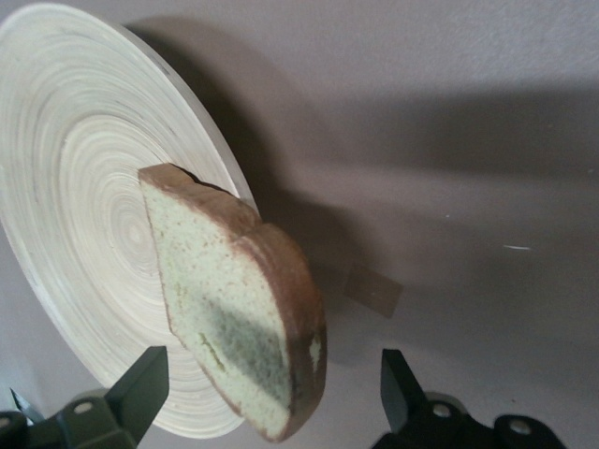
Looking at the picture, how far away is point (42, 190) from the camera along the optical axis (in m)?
0.30

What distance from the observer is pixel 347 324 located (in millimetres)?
207

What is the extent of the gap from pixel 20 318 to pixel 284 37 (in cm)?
57.3

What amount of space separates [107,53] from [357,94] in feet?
0.44

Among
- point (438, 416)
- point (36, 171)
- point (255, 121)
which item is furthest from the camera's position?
point (36, 171)

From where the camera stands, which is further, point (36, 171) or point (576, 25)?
point (36, 171)

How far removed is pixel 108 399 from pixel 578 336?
17.7cm

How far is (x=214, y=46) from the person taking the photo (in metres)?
0.19

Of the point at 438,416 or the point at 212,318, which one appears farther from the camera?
the point at 212,318

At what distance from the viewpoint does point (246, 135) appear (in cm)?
20.0

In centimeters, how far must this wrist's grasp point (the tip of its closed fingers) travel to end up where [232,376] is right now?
2.8

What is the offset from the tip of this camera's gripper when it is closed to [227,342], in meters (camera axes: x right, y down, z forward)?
(-0.024, -0.005, 0.004)

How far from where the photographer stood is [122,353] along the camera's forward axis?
315 mm

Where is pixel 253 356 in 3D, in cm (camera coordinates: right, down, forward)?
(-2.0, 5.5, 15.1)

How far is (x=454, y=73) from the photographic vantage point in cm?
13.9

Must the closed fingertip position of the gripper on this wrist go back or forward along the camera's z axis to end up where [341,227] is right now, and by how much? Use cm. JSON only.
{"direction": "forward", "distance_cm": 2.4}

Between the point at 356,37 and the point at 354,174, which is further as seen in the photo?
the point at 354,174

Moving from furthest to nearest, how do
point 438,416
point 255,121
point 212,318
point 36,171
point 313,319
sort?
1. point 36,171
2. point 255,121
3. point 212,318
4. point 313,319
5. point 438,416

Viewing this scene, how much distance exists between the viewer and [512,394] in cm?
17.0

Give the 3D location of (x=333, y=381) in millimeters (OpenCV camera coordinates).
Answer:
(20, 98, 228)

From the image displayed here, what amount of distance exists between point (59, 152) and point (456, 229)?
0.952ft

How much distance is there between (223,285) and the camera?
155mm

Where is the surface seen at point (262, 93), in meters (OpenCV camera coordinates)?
(-0.020, -0.068, 0.186)

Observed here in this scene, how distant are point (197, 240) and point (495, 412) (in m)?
0.17

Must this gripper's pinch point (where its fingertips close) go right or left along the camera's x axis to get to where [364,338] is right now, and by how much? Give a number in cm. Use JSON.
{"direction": "right", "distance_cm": 4.6}

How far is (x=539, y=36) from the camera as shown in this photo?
0.403ft

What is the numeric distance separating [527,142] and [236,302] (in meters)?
0.13
